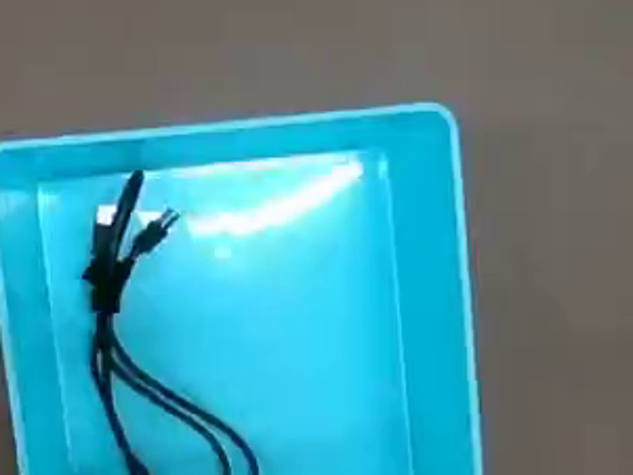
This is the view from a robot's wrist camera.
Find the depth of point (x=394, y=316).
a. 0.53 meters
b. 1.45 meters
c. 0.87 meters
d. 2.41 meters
a. 0.53 meters
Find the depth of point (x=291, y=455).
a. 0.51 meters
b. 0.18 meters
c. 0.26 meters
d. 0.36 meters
a. 0.51 meters
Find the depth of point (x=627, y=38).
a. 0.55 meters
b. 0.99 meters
a. 0.55 meters
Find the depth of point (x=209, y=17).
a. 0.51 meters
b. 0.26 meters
a. 0.51 meters
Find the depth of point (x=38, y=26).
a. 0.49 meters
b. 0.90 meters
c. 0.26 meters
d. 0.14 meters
a. 0.49 meters
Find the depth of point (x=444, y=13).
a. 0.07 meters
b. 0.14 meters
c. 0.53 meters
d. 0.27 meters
c. 0.53 meters
